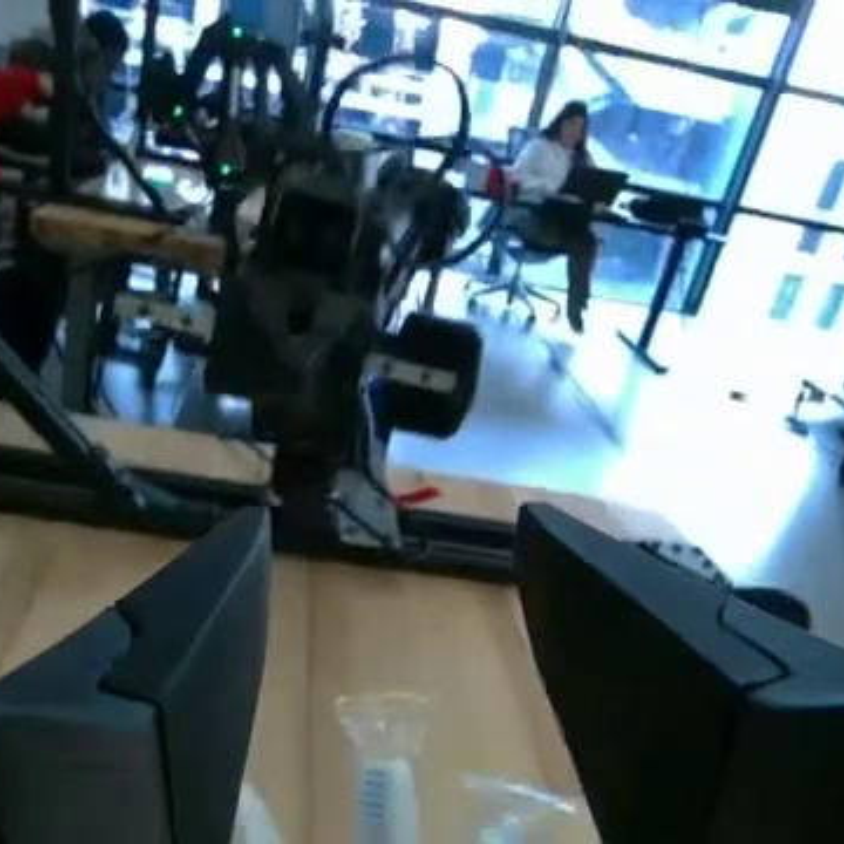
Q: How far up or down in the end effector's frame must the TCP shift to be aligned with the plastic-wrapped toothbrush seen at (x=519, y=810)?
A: Down 11.8 in.
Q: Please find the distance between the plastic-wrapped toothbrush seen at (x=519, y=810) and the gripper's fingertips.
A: 15.2 in.
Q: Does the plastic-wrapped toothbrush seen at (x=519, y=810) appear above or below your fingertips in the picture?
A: Below.
